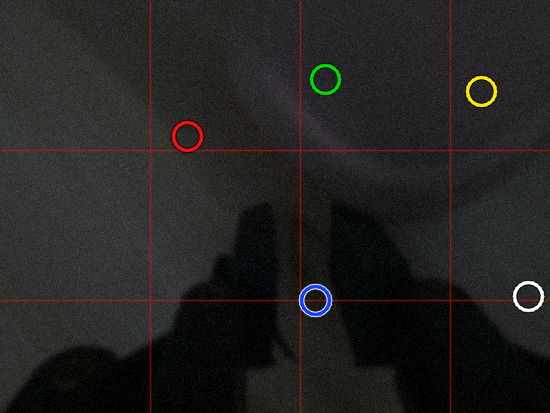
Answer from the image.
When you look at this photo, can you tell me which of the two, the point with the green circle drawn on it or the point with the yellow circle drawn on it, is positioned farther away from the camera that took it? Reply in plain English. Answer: The point with the yellow circle drawn on it is further away.
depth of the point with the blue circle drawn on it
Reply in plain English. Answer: It's roughly 121 mm from the lens.
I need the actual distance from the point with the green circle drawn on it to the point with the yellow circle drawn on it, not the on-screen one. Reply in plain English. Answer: Around 48 mm, point to point.
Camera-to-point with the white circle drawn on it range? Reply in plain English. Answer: Estimated at 122 mm.
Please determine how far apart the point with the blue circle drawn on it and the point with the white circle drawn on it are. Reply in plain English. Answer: That's roughly 70 mm.
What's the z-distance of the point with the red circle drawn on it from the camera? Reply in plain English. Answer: 126 mm or so.
